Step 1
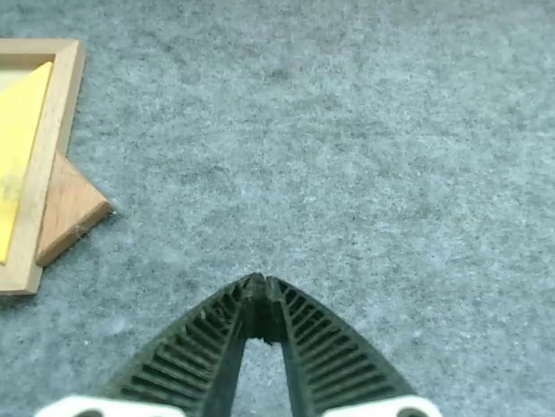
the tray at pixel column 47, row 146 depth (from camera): 17cm
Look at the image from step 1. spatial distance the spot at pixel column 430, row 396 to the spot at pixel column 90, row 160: 17cm
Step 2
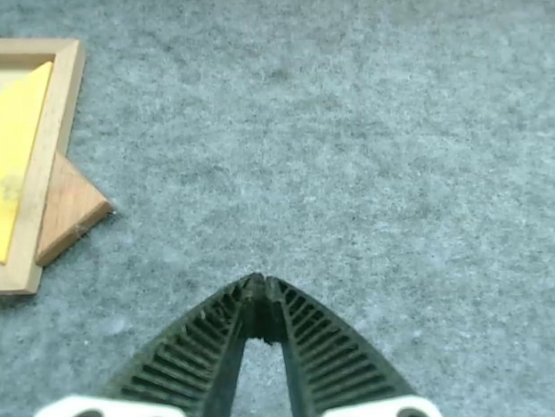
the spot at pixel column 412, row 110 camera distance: 20cm
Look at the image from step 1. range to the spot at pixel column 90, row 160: 18cm
